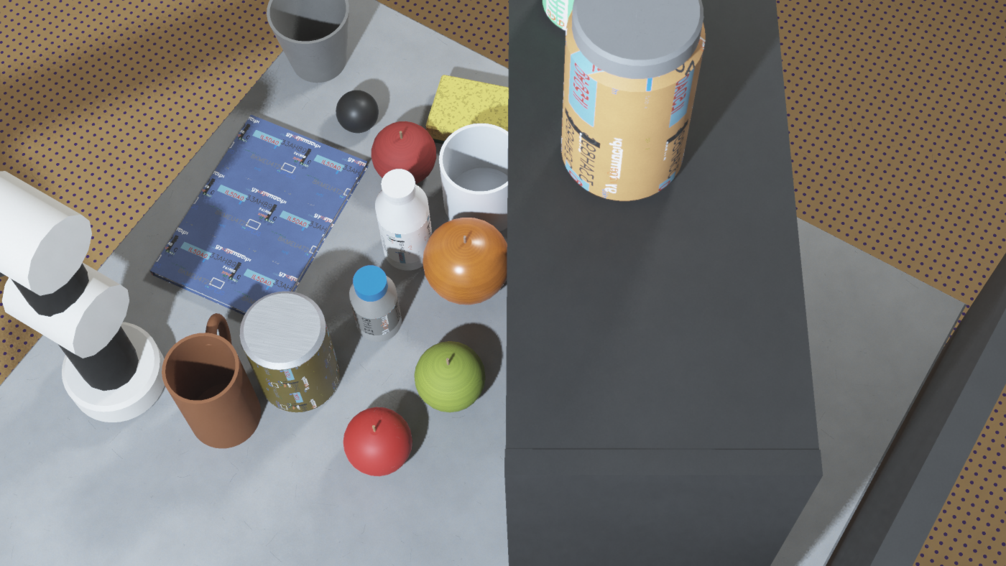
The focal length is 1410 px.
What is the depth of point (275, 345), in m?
1.21
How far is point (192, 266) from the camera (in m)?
1.35
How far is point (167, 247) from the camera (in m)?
1.36
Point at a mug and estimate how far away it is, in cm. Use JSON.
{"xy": [205, 378], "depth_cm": 128.3}
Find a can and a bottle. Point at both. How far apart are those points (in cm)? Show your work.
Can: at (290, 351), depth: about 120.2 cm
Bottle: at (403, 220), depth: about 127.6 cm
Gap across the image: about 14.7 cm
Depth gap = 127.6 - 120.2 = 7.4 cm
Straight-line distance = sqrt(gap across the image^2 + depth gap^2) = sqrt(14.7^2 + 7.4^2) = 16.5 cm
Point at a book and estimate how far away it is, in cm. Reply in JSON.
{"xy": [259, 217], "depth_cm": 137.5}
